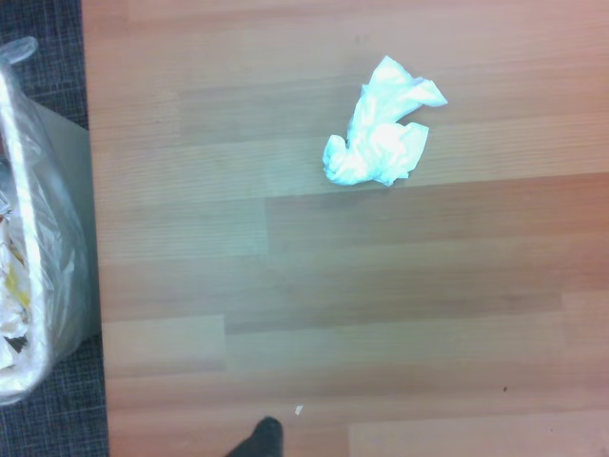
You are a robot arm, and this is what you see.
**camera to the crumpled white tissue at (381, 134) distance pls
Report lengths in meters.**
about 0.404 meters

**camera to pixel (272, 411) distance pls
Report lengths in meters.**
about 0.428 meters

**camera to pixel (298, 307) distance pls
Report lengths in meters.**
about 0.432 meters

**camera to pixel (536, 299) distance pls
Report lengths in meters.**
about 0.428 meters

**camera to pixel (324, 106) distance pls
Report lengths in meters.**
about 0.437 meters

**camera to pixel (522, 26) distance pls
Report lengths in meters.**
about 0.438 meters

